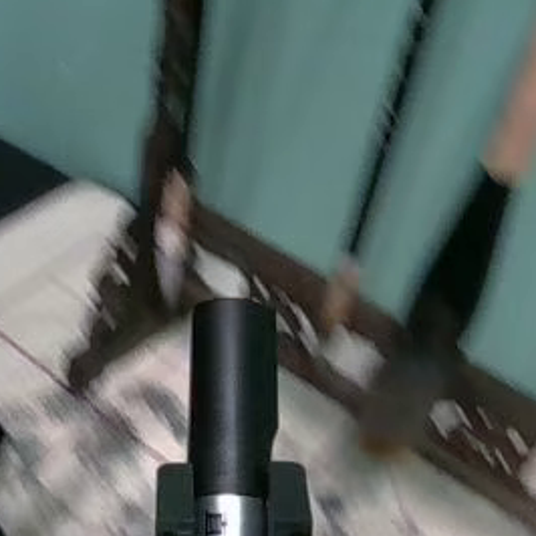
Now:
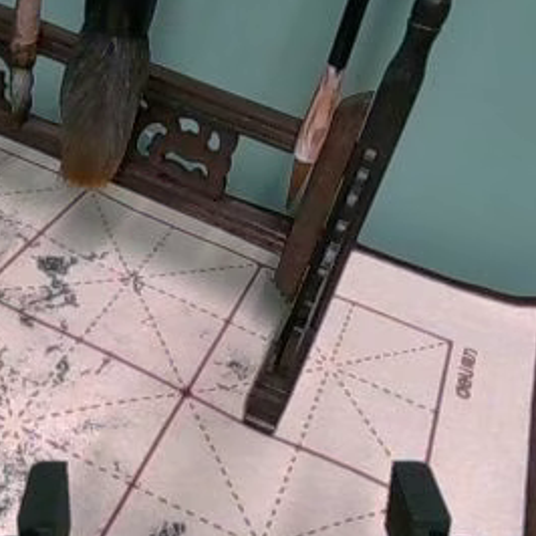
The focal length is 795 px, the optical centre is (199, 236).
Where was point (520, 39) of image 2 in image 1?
out of view
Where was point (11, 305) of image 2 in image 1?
out of view
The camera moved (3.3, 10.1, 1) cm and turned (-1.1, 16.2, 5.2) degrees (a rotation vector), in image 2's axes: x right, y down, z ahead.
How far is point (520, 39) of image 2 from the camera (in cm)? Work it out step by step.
Match in image 1: out of view, so can't triangulate
Estimated depth ≈ 35.4 cm
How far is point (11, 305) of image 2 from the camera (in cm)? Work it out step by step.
Match in image 1: out of view, so can't triangulate
Estimated depth ≈ 33.4 cm
